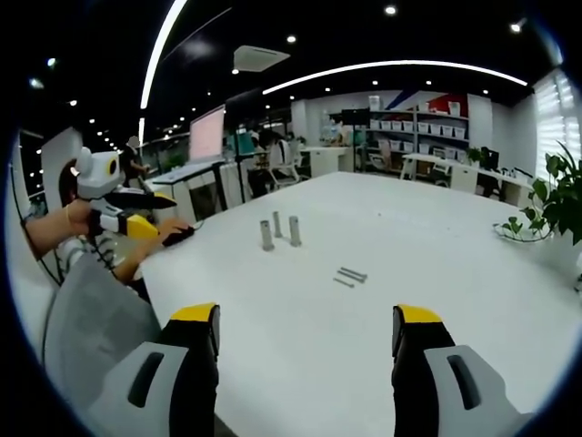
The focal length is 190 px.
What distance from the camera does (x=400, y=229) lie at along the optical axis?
453mm

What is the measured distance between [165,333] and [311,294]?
0.750 feet

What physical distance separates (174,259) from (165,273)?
0.185ft

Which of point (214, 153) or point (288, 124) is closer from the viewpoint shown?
point (214, 153)

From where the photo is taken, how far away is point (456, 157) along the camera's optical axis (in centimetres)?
341.4

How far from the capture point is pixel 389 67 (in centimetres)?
319.5

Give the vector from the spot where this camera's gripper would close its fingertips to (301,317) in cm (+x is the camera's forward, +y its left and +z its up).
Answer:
(12.1, 0.2, -7.0)

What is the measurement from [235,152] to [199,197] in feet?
2.204

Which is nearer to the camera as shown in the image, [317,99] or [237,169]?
[237,169]

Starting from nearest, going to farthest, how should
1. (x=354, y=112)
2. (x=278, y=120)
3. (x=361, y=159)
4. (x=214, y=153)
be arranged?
(x=214, y=153) → (x=354, y=112) → (x=361, y=159) → (x=278, y=120)

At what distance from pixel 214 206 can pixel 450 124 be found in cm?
539.5

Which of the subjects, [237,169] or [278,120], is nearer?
[237,169]

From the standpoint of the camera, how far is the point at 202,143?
76.7 cm

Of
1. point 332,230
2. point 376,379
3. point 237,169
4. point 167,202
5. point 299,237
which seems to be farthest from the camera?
point 237,169

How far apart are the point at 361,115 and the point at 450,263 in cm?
395.1

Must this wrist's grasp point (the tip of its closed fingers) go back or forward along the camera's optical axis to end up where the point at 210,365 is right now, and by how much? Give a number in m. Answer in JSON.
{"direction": "back", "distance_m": 0.036}

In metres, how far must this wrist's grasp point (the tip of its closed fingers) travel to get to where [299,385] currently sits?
0.116

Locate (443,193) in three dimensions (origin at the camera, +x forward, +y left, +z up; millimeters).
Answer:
(738, -691, 142)

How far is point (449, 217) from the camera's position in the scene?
0.495 meters

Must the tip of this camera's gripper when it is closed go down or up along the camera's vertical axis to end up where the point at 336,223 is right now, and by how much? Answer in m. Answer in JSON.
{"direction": "up", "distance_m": 0.060}

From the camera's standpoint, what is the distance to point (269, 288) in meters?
0.306

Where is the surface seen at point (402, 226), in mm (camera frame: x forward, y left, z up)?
(471, -276, -9)

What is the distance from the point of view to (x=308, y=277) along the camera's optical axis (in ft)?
1.074

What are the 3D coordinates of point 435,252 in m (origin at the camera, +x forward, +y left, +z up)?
(0.345, -0.295, -0.065)

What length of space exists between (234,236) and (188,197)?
1657 millimetres

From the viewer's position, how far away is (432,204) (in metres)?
0.611

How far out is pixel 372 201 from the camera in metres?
0.663
